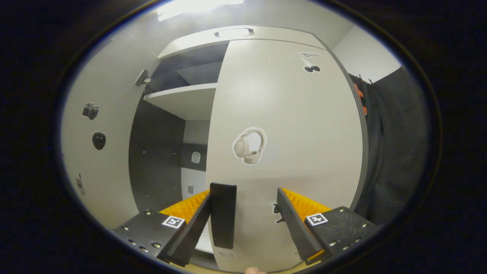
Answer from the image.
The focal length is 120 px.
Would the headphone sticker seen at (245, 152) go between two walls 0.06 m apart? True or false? True
